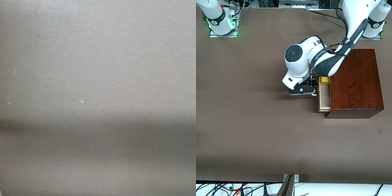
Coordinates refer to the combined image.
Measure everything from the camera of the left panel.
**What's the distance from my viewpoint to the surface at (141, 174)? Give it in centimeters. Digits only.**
27.8

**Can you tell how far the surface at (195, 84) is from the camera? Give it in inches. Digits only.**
10.6

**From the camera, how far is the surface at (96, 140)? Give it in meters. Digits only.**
0.275

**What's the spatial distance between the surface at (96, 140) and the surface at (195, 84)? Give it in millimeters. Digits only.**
80

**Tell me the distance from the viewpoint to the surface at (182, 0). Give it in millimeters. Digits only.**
261

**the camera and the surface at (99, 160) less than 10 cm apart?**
no

